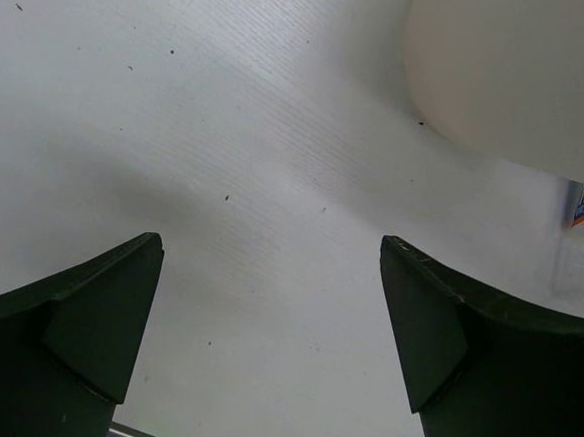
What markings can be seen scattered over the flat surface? The surface is dotted with small dark specks.
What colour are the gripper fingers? Very dark green or black
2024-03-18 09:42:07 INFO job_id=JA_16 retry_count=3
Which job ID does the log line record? The log line records the job ID JA_16.
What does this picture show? A close view of a pale surface scattered with small dark specks, with two dark gripper fingers at the bottom corners, part of a large pale rounded object at the top right, and a bit of something clear and colourful at the right edge.
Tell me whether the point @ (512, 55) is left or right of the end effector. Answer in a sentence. Aligning the TCP with the point @ (512, 55) requires a shift to the right.
